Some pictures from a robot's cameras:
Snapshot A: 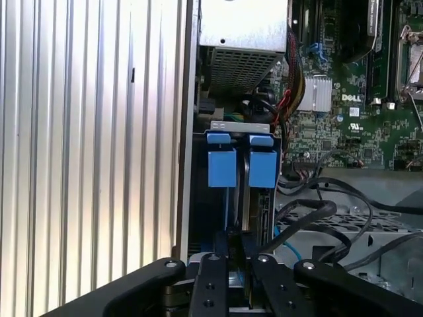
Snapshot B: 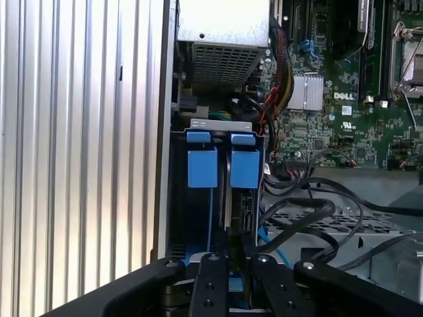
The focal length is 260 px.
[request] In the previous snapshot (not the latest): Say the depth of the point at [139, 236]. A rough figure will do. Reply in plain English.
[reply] I'd say 336 mm.
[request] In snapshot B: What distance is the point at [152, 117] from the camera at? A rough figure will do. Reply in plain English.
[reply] Approximately 333 mm.
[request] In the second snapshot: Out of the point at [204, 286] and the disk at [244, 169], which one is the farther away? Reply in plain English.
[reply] I'd go with the disk at [244, 169].
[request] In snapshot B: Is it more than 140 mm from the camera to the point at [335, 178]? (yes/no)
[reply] Yes
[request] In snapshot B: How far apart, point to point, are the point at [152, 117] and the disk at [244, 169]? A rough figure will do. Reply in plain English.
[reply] They're about 187 mm apart.
